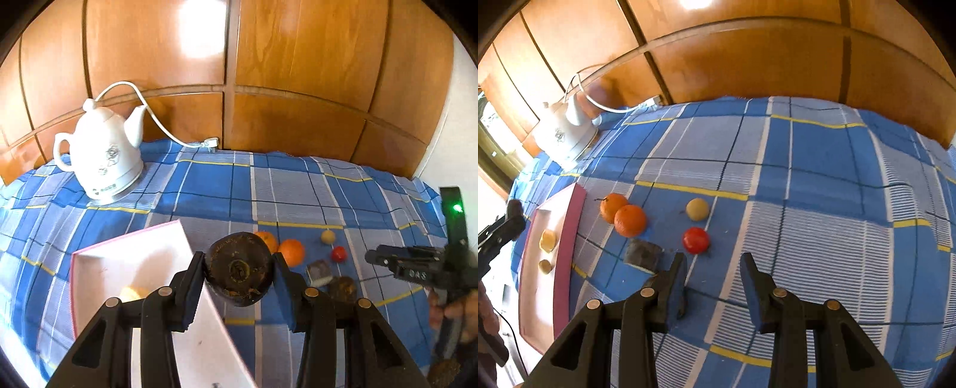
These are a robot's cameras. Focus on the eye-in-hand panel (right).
Let's figure out how wide the beige ball located at (697, 209) is. Use inches.

around 1.0 in

Before the grasp: does the red fruit located at (696, 240) fit within a 1.8 in grip aperture? Return a boolean.

true

Give the depth of the beige ball located at (697, 209) relative to the camera. Use inches.

around 7.5 in

